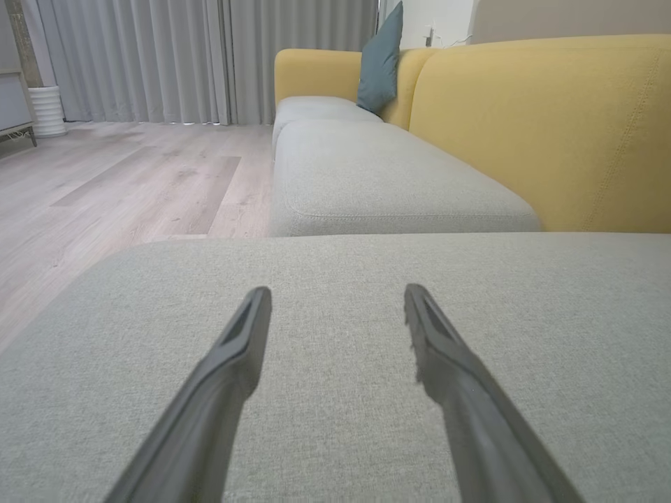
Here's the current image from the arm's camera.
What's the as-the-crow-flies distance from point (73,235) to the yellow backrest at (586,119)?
approximately 1.57m

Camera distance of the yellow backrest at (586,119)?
approximately 0.66m

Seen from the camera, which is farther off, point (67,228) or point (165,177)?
point (165,177)

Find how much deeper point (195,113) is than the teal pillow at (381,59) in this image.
approximately 1.69m

